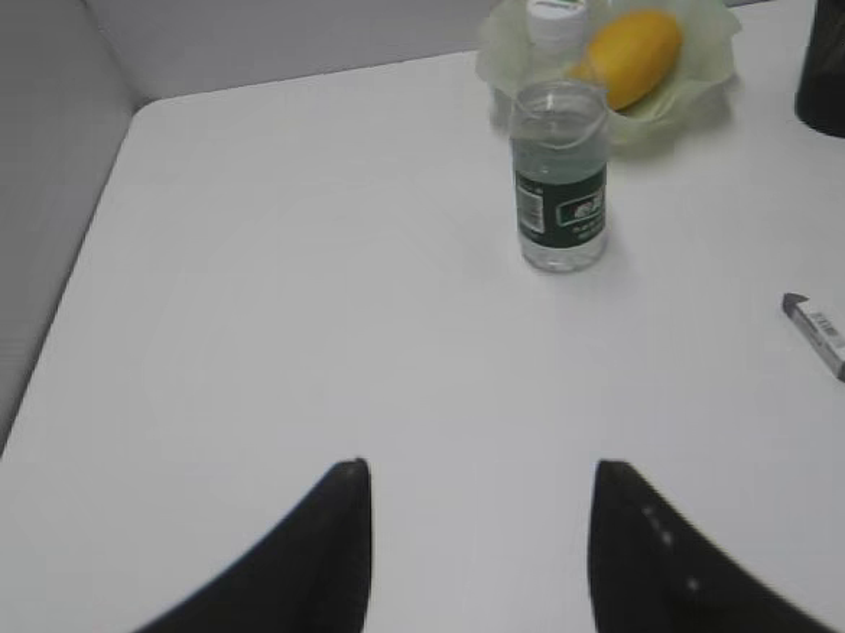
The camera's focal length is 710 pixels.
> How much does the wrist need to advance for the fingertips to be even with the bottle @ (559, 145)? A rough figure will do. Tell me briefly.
I'd say 0.32 meters.
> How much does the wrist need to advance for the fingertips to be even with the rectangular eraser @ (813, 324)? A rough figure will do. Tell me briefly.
I'd say 0.28 meters.
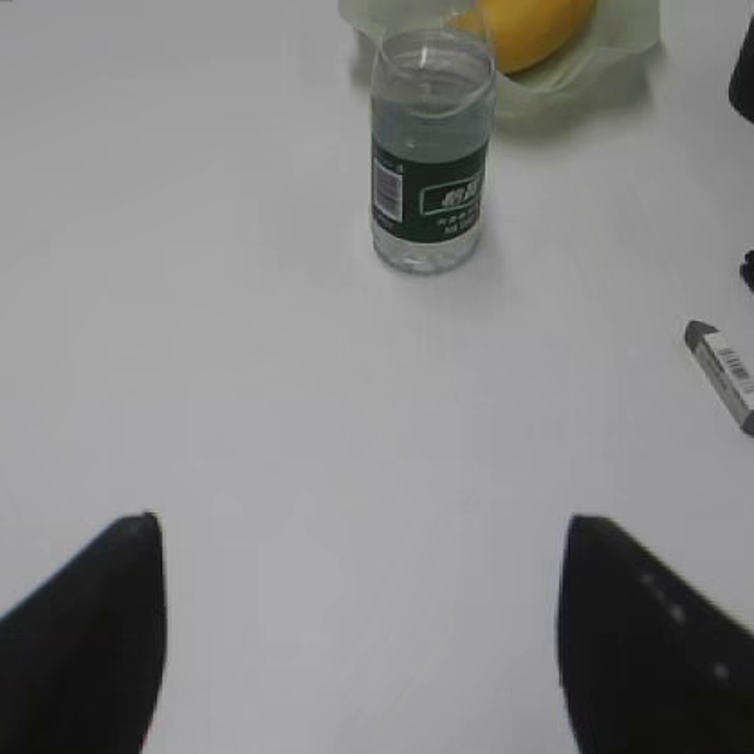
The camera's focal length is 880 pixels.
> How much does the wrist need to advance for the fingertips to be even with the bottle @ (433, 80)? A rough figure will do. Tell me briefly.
I'd say 0.31 meters.
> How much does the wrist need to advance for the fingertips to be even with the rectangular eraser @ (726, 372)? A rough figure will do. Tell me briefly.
I'd say 0.28 meters.
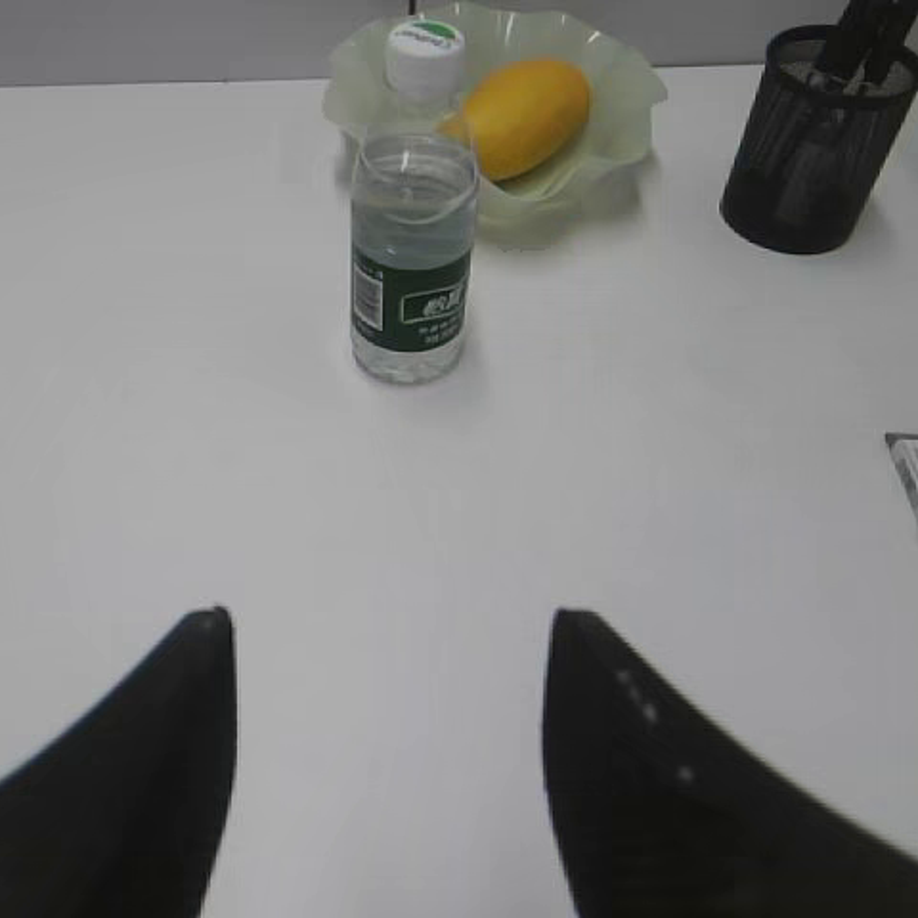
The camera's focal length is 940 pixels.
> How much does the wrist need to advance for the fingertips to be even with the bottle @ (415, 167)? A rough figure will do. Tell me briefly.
I'd say 0.32 meters.
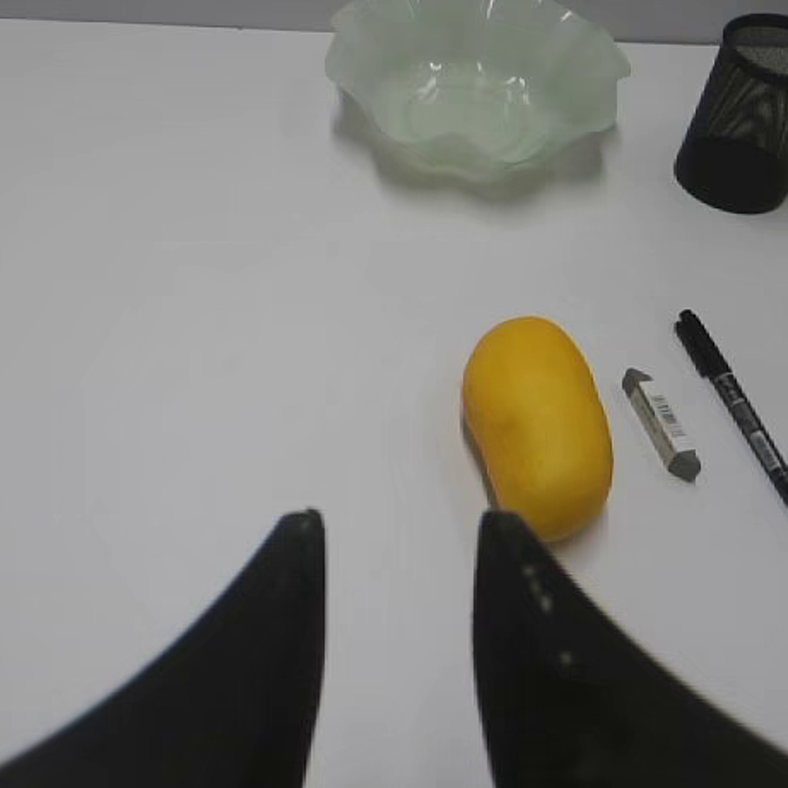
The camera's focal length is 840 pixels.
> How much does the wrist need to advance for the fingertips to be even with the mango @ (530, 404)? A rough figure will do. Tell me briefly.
I'd say 0.25 meters.
